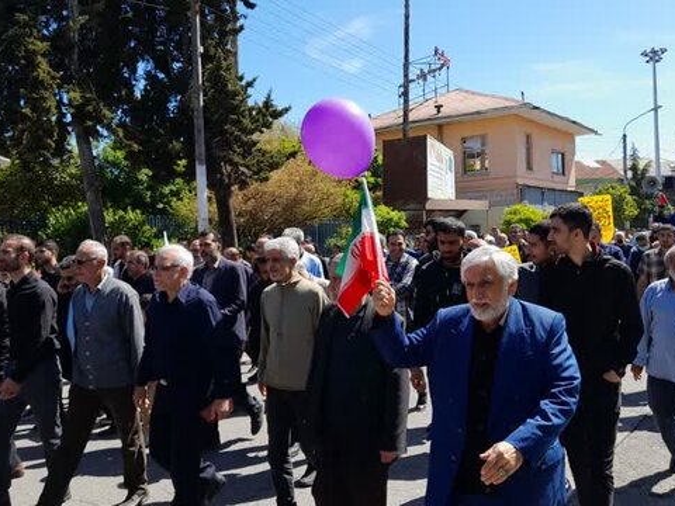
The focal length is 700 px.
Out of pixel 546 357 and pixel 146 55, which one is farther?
pixel 146 55

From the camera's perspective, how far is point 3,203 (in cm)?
2149

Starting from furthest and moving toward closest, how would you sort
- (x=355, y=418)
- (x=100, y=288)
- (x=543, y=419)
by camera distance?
1. (x=100, y=288)
2. (x=355, y=418)
3. (x=543, y=419)

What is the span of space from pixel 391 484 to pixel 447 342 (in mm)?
2930

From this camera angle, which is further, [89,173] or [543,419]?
[89,173]

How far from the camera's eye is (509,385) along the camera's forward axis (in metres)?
2.82

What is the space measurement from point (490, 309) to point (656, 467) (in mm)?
3901

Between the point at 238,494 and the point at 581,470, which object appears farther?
the point at 238,494

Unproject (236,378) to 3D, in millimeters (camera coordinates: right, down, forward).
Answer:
(-668, 836, 4663)

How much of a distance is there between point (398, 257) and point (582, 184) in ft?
184

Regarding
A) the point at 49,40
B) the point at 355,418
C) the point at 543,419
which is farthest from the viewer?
the point at 49,40

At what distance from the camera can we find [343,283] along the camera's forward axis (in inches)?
143

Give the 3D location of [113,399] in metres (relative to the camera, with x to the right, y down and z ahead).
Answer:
(-1.59, 1.04, 4.95)

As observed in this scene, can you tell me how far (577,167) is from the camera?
67.8 meters

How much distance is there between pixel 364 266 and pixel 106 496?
127 inches

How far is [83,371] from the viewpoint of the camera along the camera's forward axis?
4.92m

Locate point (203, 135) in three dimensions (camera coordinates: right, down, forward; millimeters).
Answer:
(-2903, -2538, 15164)

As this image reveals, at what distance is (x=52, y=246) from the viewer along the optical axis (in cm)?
836

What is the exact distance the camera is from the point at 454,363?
2934 mm

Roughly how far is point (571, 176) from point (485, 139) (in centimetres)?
758

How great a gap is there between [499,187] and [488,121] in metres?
2.95

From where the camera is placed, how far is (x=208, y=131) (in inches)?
659

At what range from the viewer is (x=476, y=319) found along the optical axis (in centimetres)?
299
